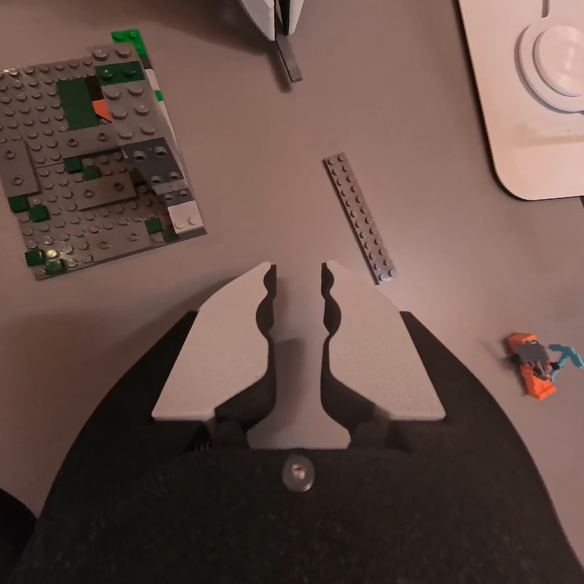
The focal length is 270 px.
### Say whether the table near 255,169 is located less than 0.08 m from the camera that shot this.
no

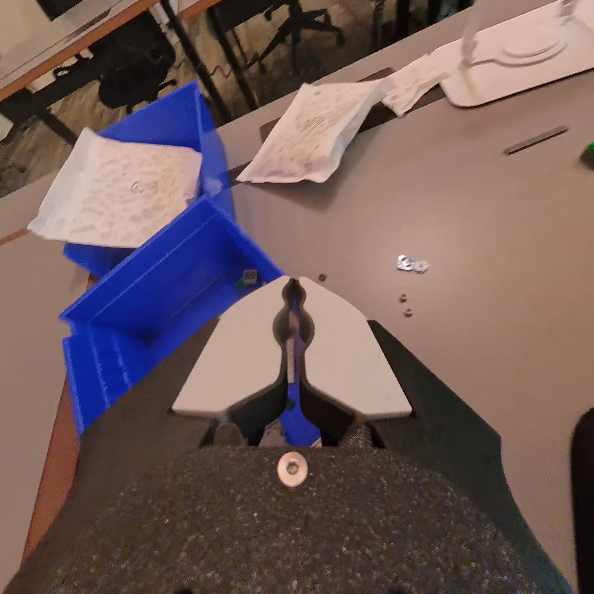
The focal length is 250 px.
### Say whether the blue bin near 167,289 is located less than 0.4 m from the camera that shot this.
yes

